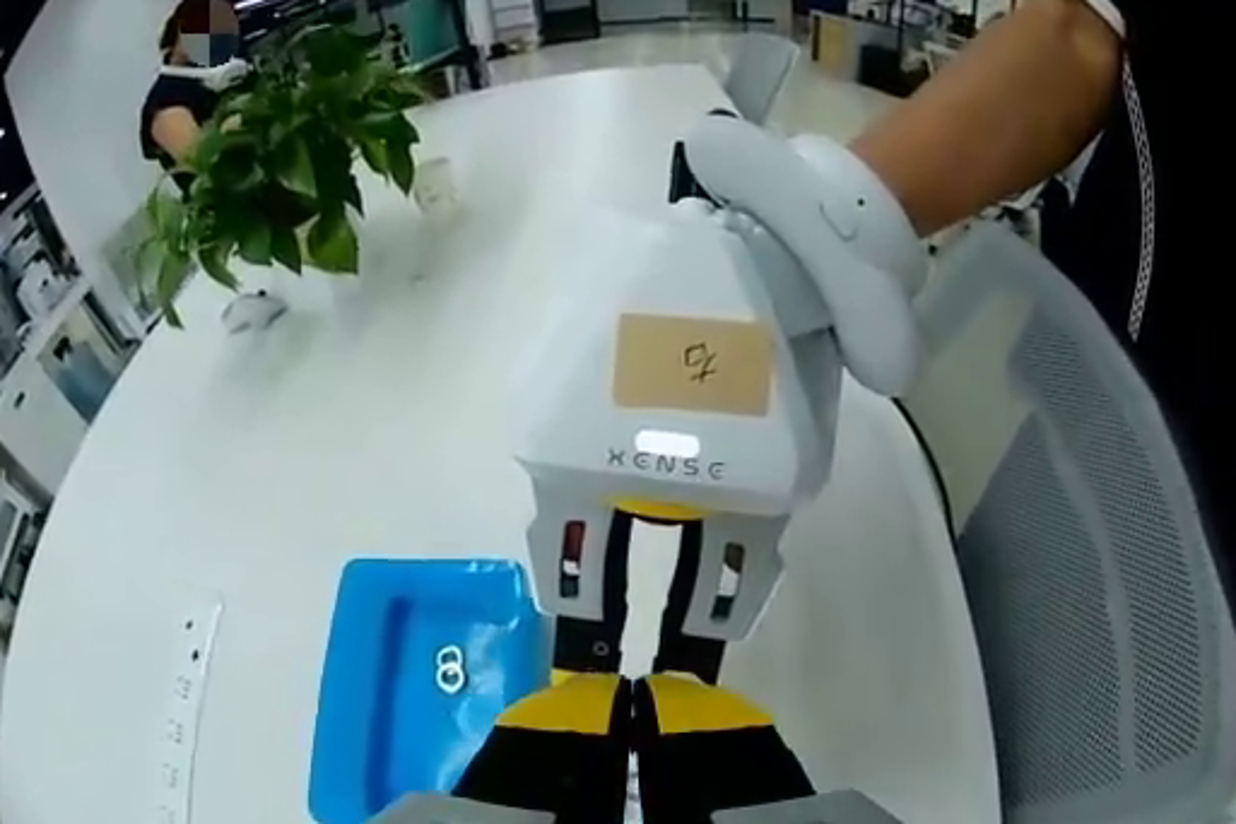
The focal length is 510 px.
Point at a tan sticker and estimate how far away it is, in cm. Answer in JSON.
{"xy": [680, 365], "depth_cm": 8.3}
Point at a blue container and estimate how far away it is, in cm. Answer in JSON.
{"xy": [439, 646], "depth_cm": 29.0}
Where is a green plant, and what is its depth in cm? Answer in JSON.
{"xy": [321, 104], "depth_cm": 36.8}
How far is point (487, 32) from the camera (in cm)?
444.1
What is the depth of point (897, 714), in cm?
23.9
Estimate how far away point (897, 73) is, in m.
3.315
